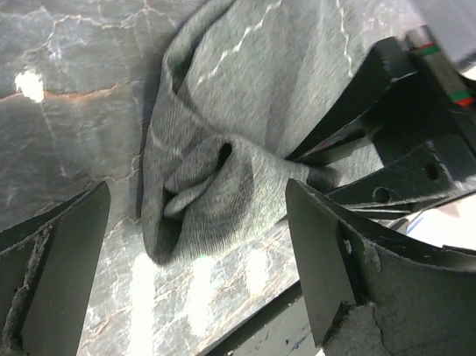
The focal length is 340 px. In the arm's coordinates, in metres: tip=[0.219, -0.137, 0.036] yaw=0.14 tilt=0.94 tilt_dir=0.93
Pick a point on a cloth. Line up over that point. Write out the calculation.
Cloth: at (262, 60)
Going straight down, the gripper lands at: (165, 177)
Gap right in the image: about 0.085 m
Gap up in the image: about 0.053 m
Image right, in the arm's axes = (cos(yaw), sin(yaw)) = (cos(0.14), sin(0.14)) = (0.990, 0.140)
Image up, in the arm's axes = (-sin(yaw), cos(yaw)) = (-0.140, 0.990)
Move = gap right * image right + gap up * image up = 0.085 * (0.990, 0.140) + 0.053 * (-0.140, 0.990) = (0.077, 0.064) m
Goal = tip + move = (0.219, -0.137) + (0.077, 0.064) = (0.296, -0.073) m
Distance to move = sqrt(0.077^2 + 0.064^2) = 0.100 m
Lined up to begin with (within 0.02 m)? 0.100 >= 0.02, so no
